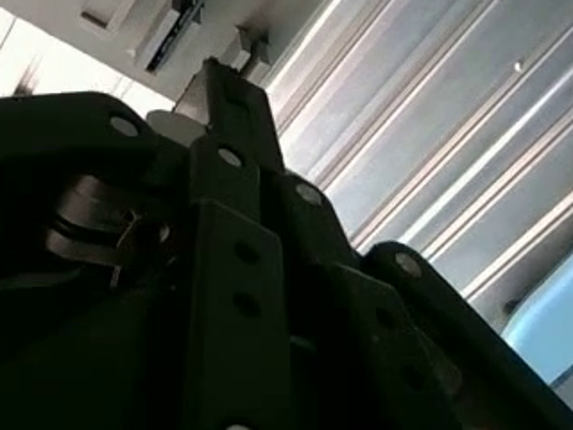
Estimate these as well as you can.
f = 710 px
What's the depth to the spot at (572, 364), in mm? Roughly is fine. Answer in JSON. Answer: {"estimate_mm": 421}
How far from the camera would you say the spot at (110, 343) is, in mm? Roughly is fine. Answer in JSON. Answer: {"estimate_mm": 80}
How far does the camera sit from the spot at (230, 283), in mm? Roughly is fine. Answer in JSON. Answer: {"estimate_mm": 90}
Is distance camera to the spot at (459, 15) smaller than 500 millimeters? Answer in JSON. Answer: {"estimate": true}
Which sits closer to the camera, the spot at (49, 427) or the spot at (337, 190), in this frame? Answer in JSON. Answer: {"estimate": "spot at (49, 427)"}
